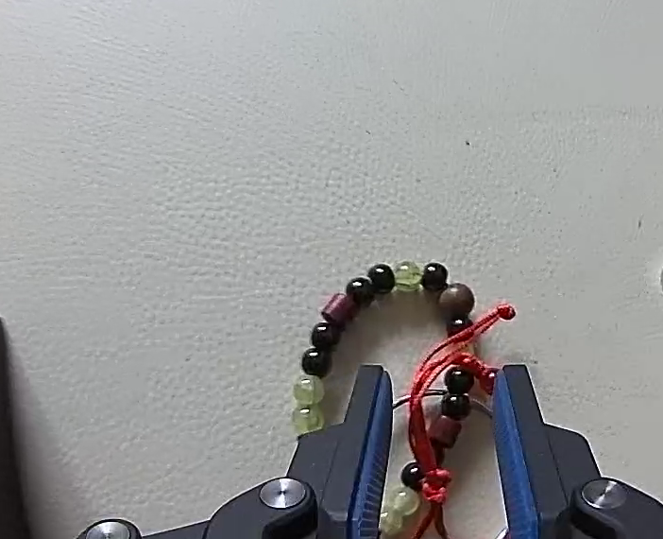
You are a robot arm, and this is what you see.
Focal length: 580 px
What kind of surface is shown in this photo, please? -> It is a plain, off-white surface with a slightly bumpy texture.
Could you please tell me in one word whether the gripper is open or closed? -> Open
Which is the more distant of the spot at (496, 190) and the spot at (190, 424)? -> The more distant is the spot at (496, 190).
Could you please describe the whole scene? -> A beaded bracelet with black, pale green and brownish-red beads lies on a pale surface, with a knotted red cord attached to it. Two dark gripper jaws with blue inner faces reach in from the bottom of the photo, on either side of part of the bracelet. A dark shape is also partly visible at the left edge.
